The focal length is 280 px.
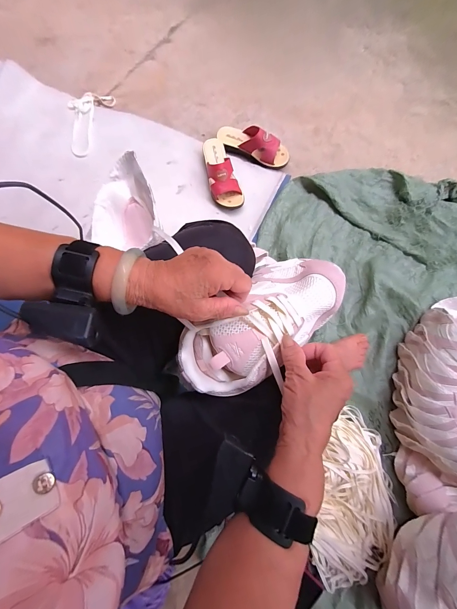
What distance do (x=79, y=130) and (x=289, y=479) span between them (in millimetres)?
1134

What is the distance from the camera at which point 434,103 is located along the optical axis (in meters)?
0.960

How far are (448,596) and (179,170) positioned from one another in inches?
44.62

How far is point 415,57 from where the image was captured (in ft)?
3.284

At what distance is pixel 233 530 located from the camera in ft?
0.747

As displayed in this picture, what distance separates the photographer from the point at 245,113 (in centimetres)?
94.8

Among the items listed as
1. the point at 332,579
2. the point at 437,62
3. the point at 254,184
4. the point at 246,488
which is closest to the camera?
the point at 246,488

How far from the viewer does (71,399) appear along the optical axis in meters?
0.233

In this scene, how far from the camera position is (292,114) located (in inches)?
36.52

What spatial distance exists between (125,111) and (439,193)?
1.001 meters

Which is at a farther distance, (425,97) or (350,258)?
(425,97)

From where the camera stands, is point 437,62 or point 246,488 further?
point 437,62

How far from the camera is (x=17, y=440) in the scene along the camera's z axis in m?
0.175

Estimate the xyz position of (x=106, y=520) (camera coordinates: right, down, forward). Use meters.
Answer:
(-0.093, 0.165, 0.200)

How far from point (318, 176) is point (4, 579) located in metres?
0.970

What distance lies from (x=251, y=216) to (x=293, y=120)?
0.349m

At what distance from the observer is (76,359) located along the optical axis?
29.7cm

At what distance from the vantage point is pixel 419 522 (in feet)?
1.805

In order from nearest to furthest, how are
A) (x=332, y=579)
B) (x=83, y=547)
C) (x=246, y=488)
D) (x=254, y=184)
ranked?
1. (x=83, y=547)
2. (x=246, y=488)
3. (x=332, y=579)
4. (x=254, y=184)

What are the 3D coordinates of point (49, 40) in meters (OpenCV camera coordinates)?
(-0.632, -0.924, 1.008)

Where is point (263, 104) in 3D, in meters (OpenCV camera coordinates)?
(0.110, -0.642, 0.943)

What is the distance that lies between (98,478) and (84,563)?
54 mm

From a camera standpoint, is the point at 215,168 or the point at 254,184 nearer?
the point at 215,168
